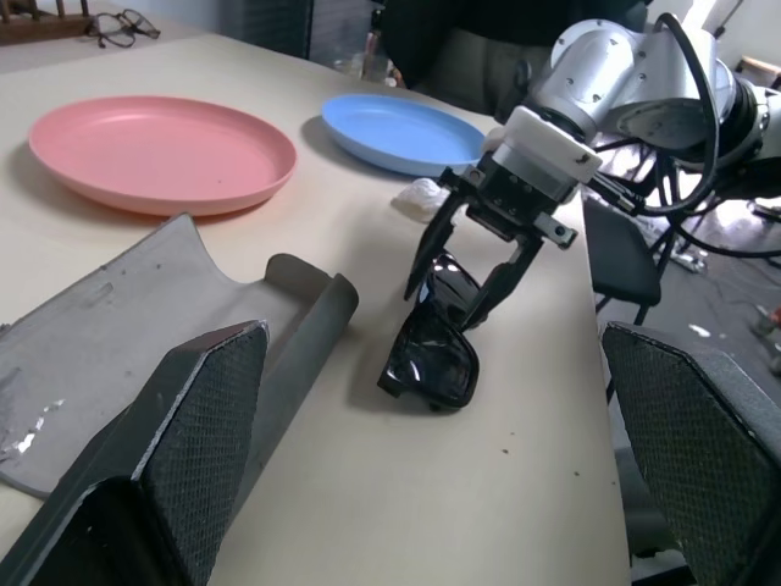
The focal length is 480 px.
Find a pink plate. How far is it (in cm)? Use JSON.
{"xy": [137, 153], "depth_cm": 38.5}
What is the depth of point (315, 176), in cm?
43.9
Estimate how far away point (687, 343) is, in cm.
7.8
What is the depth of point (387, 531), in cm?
19.4
